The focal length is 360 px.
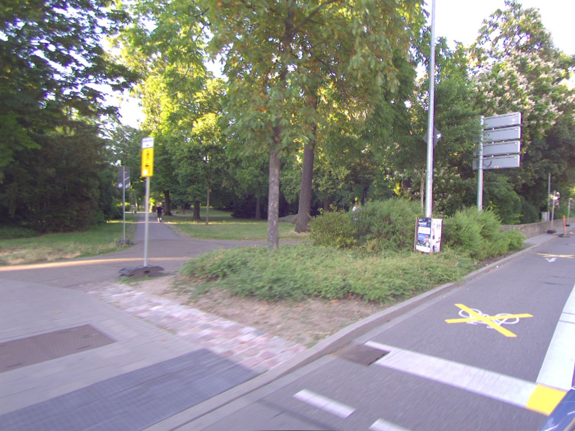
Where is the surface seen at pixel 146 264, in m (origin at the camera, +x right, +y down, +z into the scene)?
(-3.61, 1.20, 9.30)

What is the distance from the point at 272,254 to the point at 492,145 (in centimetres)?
1236

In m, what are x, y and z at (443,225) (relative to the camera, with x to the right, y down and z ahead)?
(4.13, 0.25, 9.36)

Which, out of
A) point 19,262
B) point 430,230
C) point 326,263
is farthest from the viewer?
point 19,262

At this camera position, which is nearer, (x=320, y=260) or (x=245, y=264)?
(x=320, y=260)

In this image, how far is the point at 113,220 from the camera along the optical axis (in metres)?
31.6

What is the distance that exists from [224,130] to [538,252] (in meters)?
12.5

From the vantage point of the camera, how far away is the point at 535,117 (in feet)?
56.2

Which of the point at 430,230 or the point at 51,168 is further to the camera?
the point at 51,168

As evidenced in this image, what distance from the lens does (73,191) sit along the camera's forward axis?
1832 cm

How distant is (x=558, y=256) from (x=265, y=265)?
436 inches

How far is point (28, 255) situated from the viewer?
10351mm

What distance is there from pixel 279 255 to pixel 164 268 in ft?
11.3

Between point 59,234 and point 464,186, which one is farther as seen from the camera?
point 464,186

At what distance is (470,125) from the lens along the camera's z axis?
13129mm

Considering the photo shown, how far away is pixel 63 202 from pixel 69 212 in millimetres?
561

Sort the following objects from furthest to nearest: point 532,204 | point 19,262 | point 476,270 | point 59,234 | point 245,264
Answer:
point 532,204 → point 59,234 → point 19,262 → point 476,270 → point 245,264

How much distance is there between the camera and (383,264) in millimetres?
6691

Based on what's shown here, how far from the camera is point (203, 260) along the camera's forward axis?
725 centimetres

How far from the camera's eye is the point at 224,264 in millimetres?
6854

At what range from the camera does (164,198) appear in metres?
51.6

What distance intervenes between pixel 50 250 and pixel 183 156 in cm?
1730

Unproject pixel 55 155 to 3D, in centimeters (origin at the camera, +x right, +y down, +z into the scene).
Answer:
(-1108, -277, 1732)
